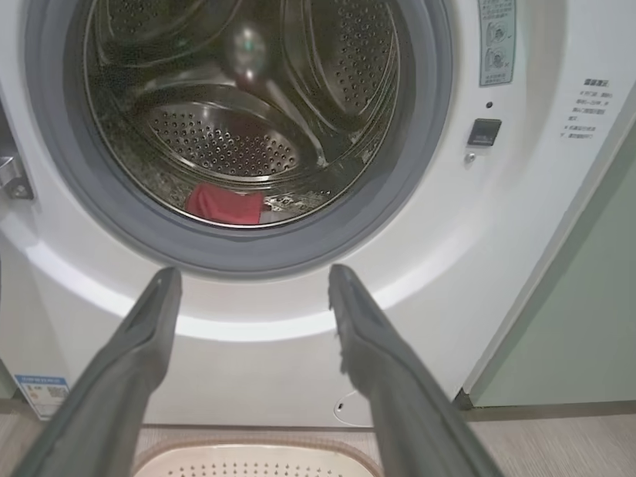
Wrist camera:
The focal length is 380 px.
is the point at (577, 221) closer than 30 inches to the camera
Write 1 for yes and 0 for no. 1
Compute the depth of the point at (277, 305) in camera coordinates. 17.2 inches
Relative to the point at (407, 166), how far back does the point at (580, 360) sit? 7.6 inches
What's the camera depth reading for the point at (418, 283)? 16.3 inches
Where along the depth axis is the point at (362, 474), counting from the camera? 17.2 inches
how far away is the point at (257, 465) from the point at (418, 283) 11.2 inches
